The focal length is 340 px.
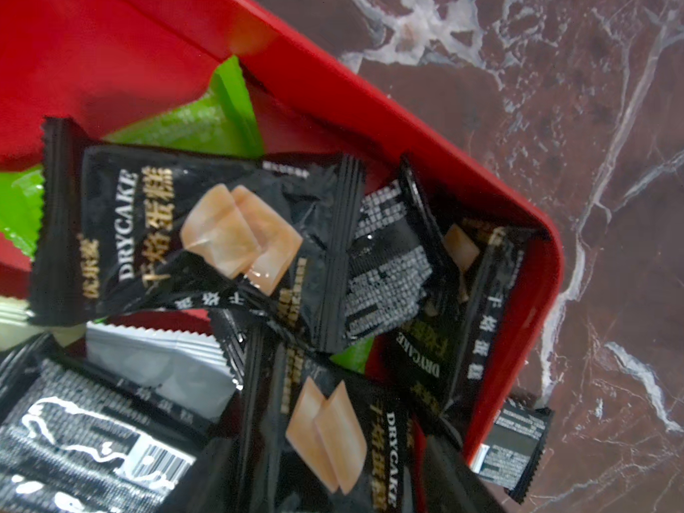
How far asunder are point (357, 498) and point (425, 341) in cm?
5.4

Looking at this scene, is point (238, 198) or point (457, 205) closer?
point (238, 198)

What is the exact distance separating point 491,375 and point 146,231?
11.6 centimetres

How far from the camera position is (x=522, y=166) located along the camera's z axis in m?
0.167

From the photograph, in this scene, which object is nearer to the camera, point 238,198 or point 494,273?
point 238,198

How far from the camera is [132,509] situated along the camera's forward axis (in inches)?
4.11

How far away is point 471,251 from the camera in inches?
4.50

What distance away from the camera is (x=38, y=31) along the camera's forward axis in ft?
0.319

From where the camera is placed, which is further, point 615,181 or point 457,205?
point 615,181

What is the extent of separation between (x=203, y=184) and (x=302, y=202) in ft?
0.088

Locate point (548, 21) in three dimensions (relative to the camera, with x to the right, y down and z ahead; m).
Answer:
(0.091, -0.097, 0.155)

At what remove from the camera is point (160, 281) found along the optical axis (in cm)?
9.1

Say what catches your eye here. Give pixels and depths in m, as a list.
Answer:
- black cookie packet (323,451): 0.097 m
- box (64,48): 0.100 m

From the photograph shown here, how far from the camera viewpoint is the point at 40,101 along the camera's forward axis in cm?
10.0

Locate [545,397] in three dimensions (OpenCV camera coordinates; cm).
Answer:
(12.3, 8.0, 20.8)

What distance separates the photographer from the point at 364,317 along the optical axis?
0.367 feet

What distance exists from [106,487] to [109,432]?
0.057ft

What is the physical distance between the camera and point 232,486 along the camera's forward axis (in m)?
0.085
